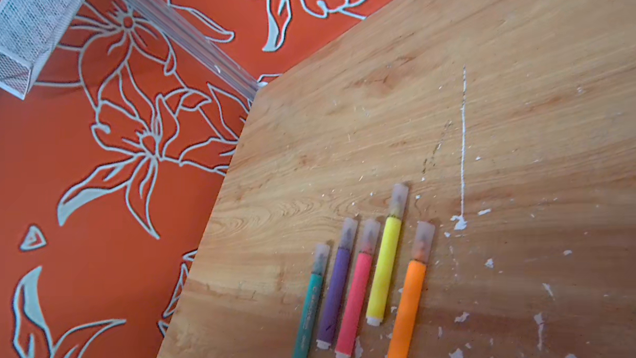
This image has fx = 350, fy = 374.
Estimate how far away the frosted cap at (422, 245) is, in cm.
29.8
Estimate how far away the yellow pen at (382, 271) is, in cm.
33.1
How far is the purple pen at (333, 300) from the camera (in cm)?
35.5
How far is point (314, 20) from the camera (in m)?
0.65
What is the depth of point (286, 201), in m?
0.54
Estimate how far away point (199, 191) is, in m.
0.79
